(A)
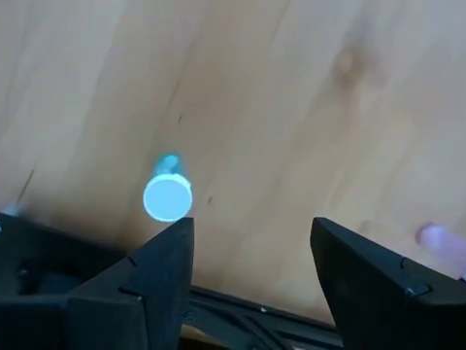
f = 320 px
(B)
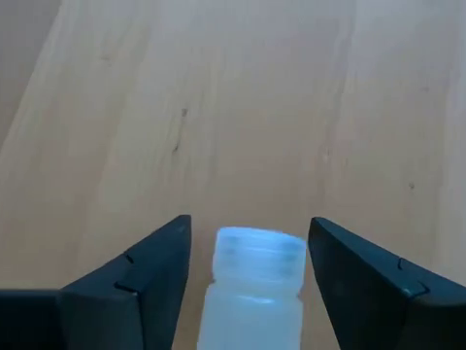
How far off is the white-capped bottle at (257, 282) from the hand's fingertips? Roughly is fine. 0.02 m
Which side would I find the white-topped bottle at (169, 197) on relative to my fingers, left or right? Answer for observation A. left
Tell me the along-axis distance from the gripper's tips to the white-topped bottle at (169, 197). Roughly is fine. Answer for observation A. 0.06 m
